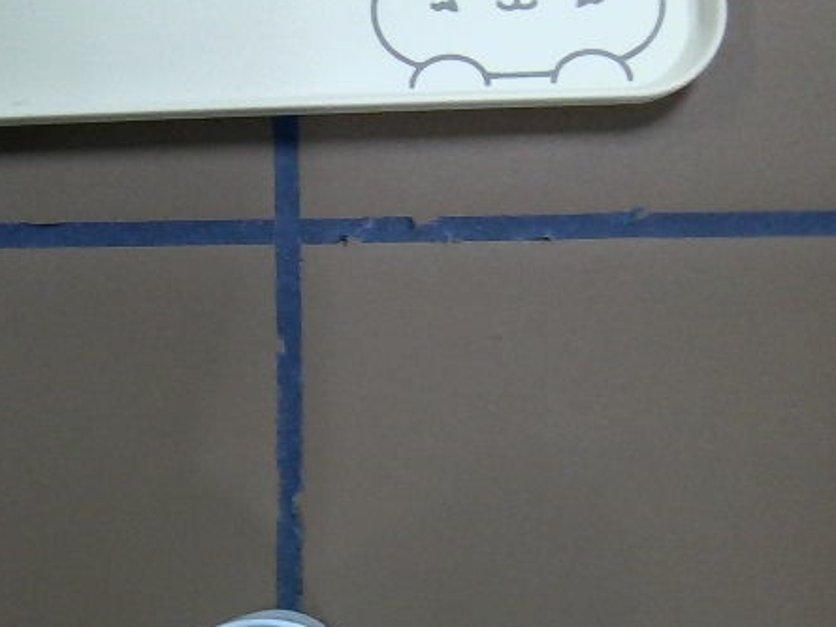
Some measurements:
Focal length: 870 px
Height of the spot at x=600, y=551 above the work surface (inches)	0
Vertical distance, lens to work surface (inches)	13
